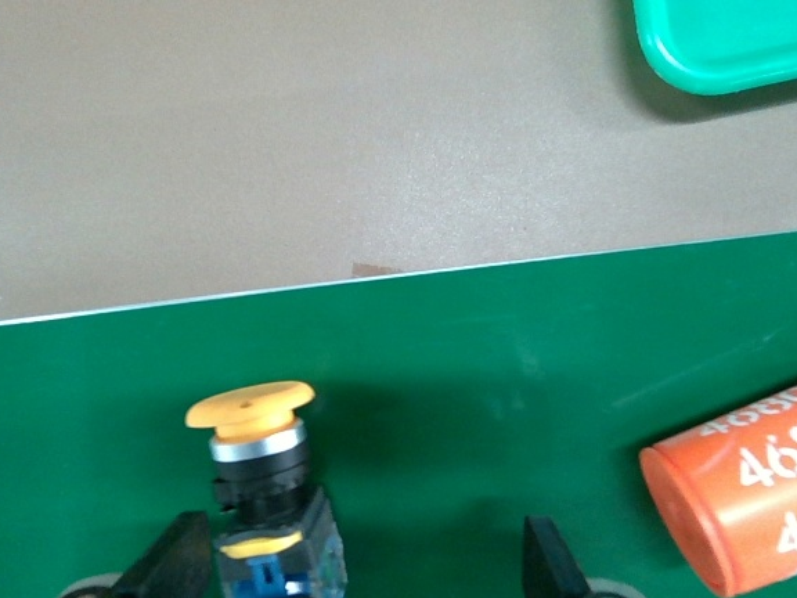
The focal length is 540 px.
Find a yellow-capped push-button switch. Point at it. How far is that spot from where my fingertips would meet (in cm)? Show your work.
Where the fingertips would meet: at (370, 529), depth ~ 16.4 cm
Yellow-capped push-button switch: at (256, 411), depth ~ 16.1 cm
Ahead = object depth - fingertip depth = 16.1 - 16.4 = -0.3 cm
Right of the fingertips ~ -3.4 cm
Down from the fingertips ~ -3.6 cm
Distance = sqrt(ahead**2 + right**2 + down**2) = sqrt((-0.3)**2 + (-3.4)**2 + (-3.6)**2) = 5.0 cm
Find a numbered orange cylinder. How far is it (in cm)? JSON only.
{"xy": [749, 485], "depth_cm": 15.0}
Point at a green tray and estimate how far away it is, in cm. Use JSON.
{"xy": [709, 47], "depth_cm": 23.5}
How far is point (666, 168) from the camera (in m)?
0.240
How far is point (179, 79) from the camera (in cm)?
25.3
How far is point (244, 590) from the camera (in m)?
0.152
